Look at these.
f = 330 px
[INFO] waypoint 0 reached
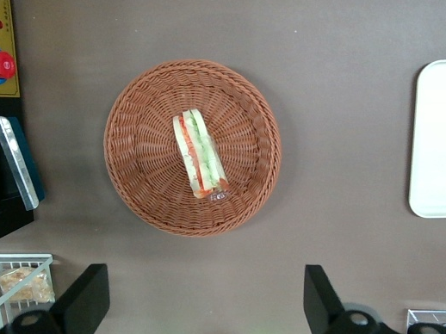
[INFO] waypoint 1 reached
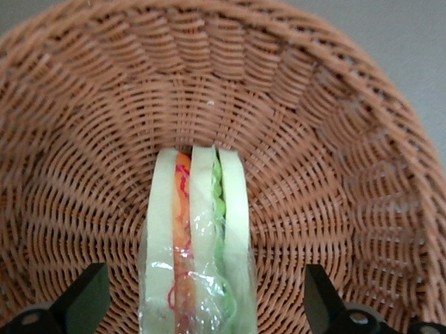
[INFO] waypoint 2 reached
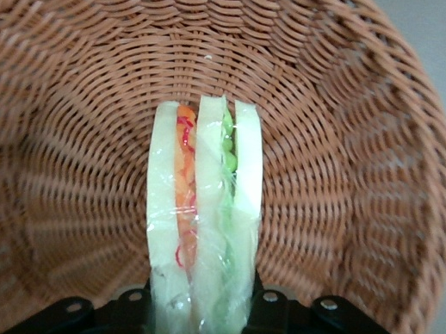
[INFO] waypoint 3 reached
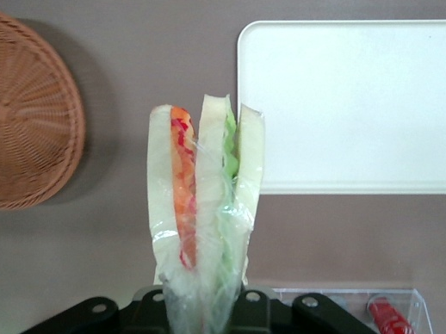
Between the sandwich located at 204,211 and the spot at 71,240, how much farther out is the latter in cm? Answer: 46.7
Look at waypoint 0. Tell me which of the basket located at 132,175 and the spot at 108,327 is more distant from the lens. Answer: spot at 108,327
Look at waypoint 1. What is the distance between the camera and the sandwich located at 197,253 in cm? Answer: 16.6
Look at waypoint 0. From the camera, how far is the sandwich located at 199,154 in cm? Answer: 53.6
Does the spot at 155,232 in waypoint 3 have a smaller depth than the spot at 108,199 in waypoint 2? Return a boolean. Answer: True
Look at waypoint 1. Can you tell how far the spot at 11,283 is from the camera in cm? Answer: 22.2
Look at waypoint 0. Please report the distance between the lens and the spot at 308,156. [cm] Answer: 57.8
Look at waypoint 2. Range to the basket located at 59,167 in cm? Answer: 21.7
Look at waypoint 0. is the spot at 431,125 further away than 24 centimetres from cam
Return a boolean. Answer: True
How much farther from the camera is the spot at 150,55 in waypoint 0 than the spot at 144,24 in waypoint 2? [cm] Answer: 37.3
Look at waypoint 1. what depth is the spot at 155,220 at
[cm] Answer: 17.1
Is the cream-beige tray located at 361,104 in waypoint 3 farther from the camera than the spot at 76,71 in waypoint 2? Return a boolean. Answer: True
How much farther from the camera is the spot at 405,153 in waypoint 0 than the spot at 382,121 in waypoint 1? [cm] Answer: 39.6
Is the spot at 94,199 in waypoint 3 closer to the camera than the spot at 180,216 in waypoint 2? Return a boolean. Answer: False
